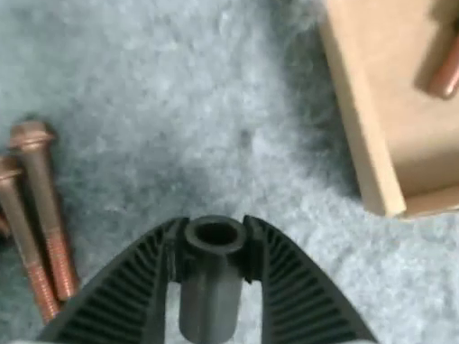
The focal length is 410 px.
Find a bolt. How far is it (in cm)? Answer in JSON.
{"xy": [32, 136], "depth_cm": 16.3}
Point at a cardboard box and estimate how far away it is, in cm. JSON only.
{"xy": [429, 154], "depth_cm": 15.4}
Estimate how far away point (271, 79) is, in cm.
16.4
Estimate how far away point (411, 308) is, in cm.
15.3
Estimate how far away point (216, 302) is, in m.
0.12
